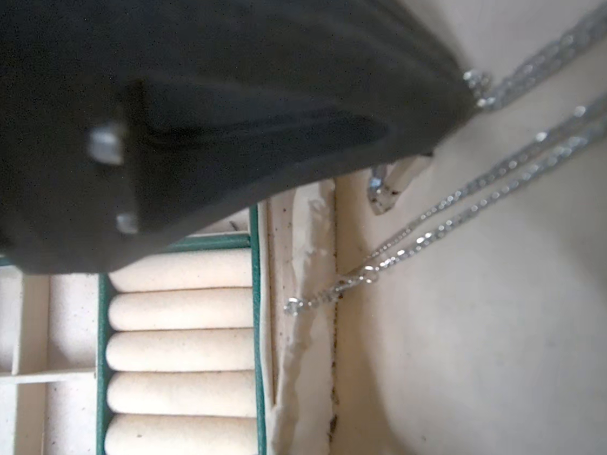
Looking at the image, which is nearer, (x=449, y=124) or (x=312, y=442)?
(x=449, y=124)

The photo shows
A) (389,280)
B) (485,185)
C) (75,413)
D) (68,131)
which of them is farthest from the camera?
(75,413)

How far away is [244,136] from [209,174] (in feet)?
0.03

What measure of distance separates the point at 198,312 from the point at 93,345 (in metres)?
0.06

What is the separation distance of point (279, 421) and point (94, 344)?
102 millimetres

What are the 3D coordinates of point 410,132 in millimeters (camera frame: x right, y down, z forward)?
(21, -17, 77)

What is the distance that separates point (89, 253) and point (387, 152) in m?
0.06

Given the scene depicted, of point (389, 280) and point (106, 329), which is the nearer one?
point (389, 280)

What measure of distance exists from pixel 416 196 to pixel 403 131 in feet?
0.09

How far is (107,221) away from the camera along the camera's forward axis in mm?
59

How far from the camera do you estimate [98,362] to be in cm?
13.5

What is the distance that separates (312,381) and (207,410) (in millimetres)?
43

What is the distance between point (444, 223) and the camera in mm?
87

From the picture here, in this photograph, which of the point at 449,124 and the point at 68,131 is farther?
the point at 449,124

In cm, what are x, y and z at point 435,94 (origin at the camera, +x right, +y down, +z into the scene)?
(2.3, -2.2, 7.1)

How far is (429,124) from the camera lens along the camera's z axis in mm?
77

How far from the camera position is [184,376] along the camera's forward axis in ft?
0.42

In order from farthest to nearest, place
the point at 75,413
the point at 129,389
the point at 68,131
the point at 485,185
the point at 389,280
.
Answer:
the point at 75,413
the point at 129,389
the point at 389,280
the point at 485,185
the point at 68,131

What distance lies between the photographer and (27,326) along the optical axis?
14.2 centimetres

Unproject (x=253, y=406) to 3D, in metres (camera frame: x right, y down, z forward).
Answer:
(-0.018, 0.059, 0.123)

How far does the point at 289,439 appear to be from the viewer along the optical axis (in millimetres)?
96

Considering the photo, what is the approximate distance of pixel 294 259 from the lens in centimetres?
12.5

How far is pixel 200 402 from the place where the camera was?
0.409 ft
